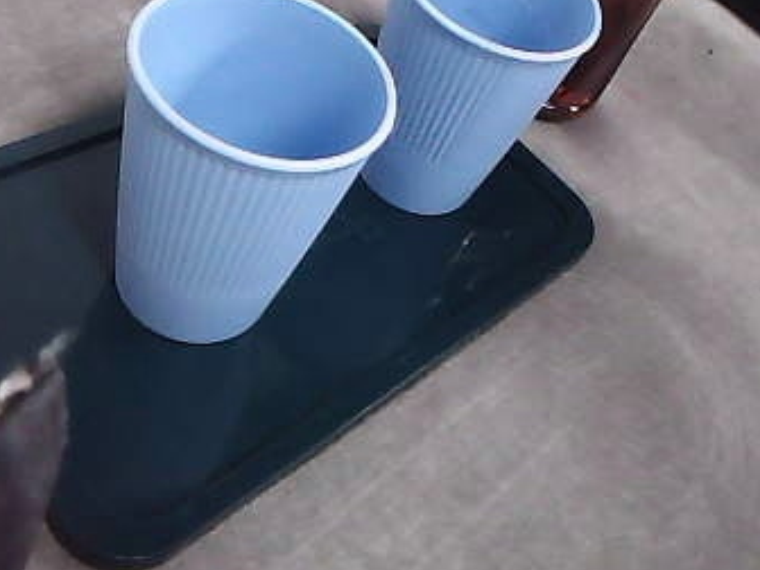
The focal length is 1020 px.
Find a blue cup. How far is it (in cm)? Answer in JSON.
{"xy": [261, 100], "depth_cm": 37.5}
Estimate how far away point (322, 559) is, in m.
0.335
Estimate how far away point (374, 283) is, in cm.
42.1
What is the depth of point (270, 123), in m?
0.379
